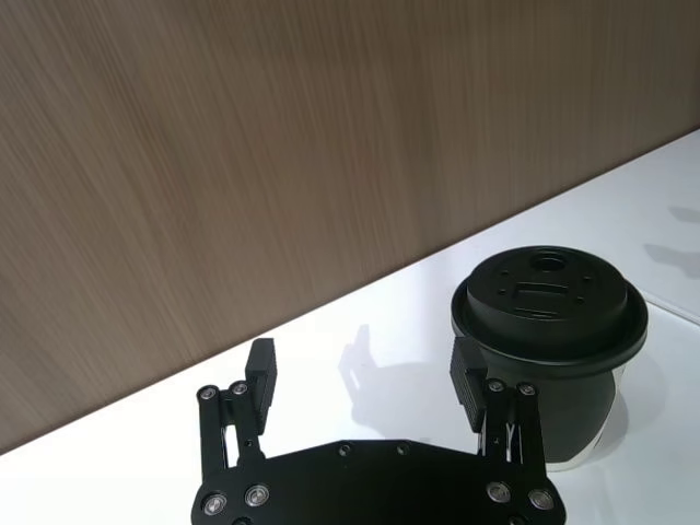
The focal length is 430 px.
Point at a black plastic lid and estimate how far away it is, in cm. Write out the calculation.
Position in the image: (552, 312)
Endpoints: (452, 311), (645, 311)
Apparent size = 645 - 452 = 193 px
True size ≈ 9.0 cm
Depth = focal length · true size / apparent size = 430 · 9.0 / 193 = 20.1 cm
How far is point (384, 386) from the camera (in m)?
0.319
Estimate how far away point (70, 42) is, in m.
0.264
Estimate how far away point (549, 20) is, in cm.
41.9
